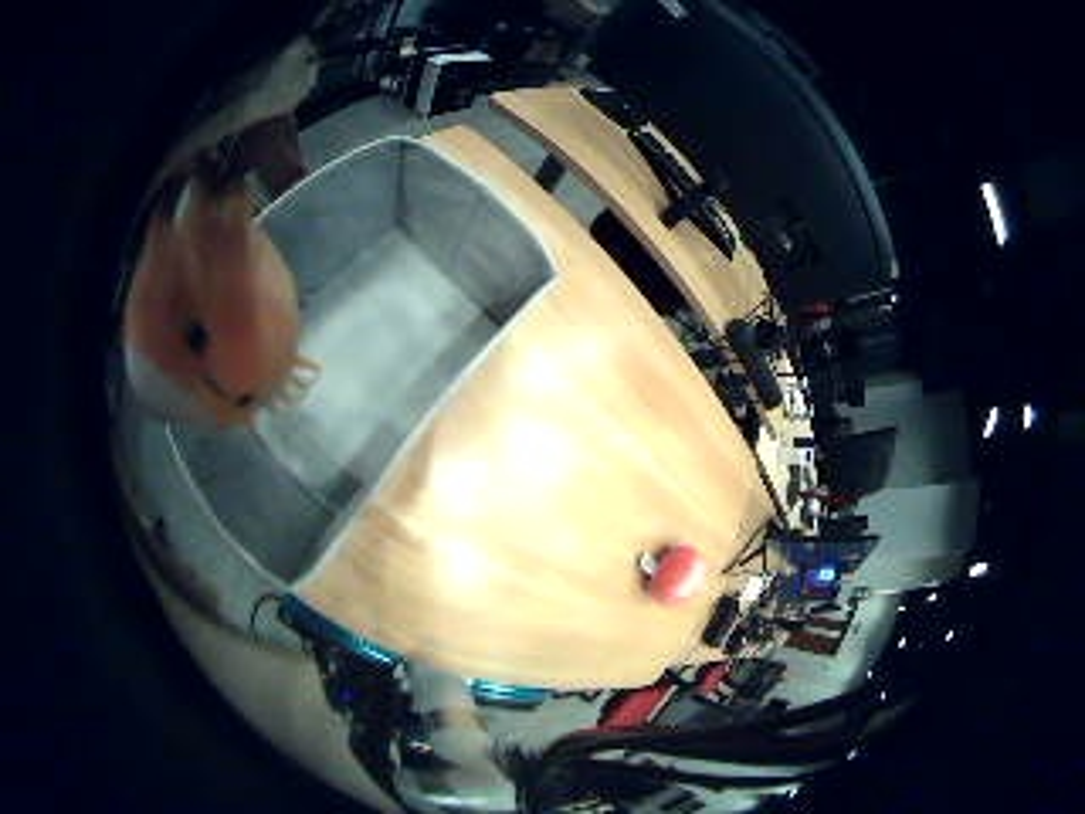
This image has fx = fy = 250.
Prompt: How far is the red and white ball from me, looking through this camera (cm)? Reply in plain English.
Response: It's about 35.4 cm away.

